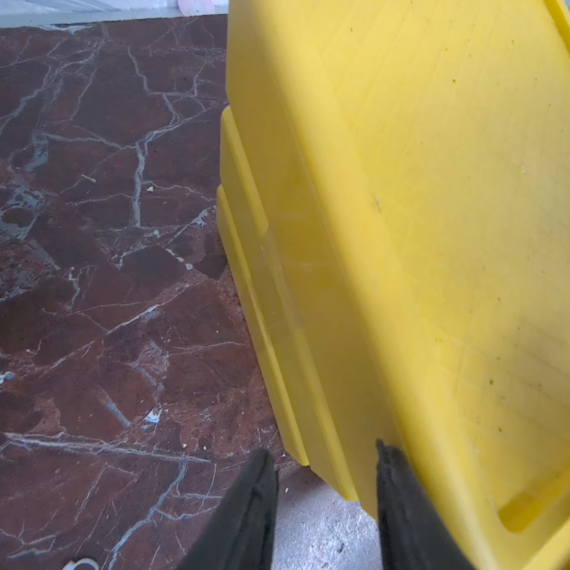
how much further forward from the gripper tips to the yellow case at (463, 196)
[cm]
6
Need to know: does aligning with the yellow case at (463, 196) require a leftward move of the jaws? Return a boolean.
False
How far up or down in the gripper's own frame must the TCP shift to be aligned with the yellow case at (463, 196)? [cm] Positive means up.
6
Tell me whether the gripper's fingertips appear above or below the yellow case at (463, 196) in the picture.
Below
